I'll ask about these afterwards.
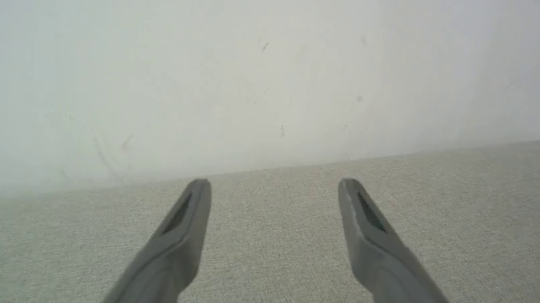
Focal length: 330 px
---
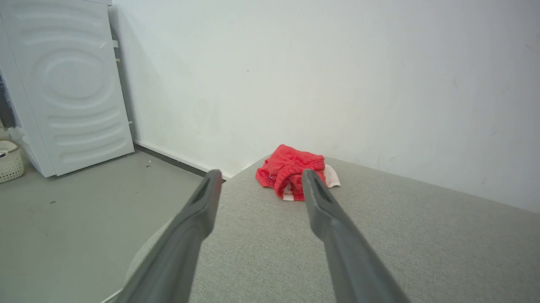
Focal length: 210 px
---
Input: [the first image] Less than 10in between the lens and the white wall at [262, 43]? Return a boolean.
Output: false
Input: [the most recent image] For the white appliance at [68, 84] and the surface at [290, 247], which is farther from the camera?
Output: the white appliance at [68, 84]
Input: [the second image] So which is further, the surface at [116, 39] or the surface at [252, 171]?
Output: the surface at [116, 39]
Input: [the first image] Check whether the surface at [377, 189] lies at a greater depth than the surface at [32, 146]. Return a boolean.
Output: false
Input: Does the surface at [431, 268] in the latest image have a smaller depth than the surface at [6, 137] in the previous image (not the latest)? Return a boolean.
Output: true
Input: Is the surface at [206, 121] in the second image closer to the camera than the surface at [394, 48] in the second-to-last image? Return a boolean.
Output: false
